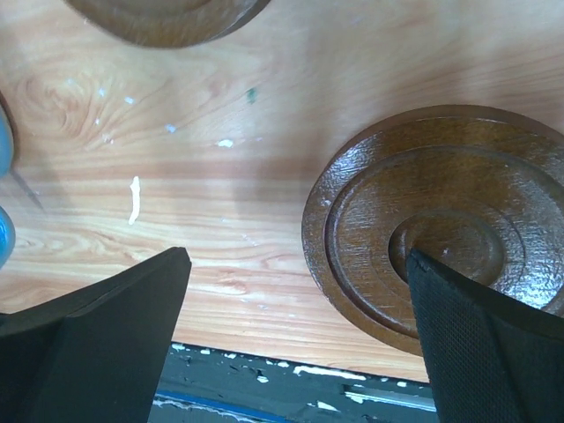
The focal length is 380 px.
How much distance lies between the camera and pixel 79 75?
169mm

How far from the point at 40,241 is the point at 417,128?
252 millimetres

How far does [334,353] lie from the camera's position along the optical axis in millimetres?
204

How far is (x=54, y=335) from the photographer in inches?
3.05

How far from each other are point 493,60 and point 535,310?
7.0 cm

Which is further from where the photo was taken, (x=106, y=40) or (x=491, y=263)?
(x=106, y=40)

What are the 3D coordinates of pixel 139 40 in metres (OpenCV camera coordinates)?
(-0.051, -0.061, 0.138)

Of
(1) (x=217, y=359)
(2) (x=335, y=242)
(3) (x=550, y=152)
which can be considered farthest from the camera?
(1) (x=217, y=359)

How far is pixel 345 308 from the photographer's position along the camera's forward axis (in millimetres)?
162

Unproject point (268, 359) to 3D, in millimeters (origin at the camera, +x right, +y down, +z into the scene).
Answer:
(-8, 91, 235)

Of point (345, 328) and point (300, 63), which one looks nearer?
point (300, 63)

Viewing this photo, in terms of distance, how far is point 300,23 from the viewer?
12.0cm

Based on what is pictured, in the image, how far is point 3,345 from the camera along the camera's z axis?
0.065 metres

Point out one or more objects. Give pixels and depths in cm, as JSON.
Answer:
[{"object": "coaster", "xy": [467, 225], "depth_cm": 12.8}]

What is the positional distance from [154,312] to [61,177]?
0.431 ft

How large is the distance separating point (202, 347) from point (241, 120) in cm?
17.1

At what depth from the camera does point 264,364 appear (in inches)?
9.34

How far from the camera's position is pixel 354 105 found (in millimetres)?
127
